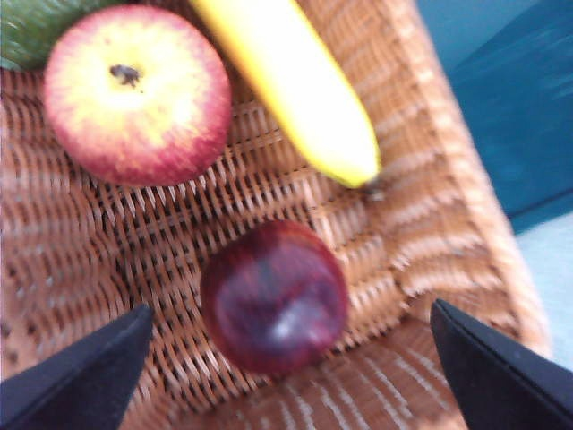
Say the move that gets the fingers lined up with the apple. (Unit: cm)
left by 5.6 and up by 6.1
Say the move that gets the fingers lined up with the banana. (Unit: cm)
left by 0.4 and up by 6.2
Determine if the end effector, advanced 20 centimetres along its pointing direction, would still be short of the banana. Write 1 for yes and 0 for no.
0
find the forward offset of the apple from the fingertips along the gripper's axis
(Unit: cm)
4.3
